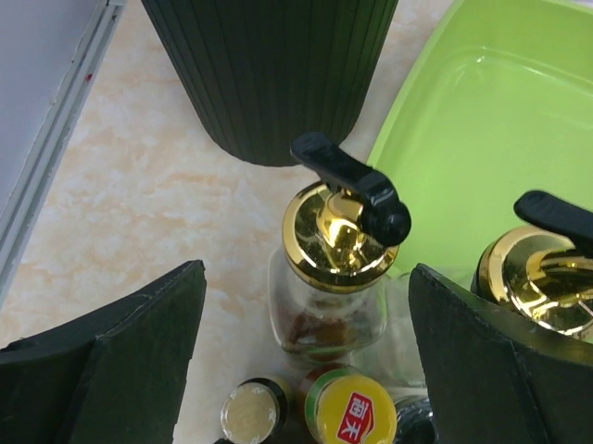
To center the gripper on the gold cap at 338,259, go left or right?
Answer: right
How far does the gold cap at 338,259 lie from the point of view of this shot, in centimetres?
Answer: 11.3 centimeters
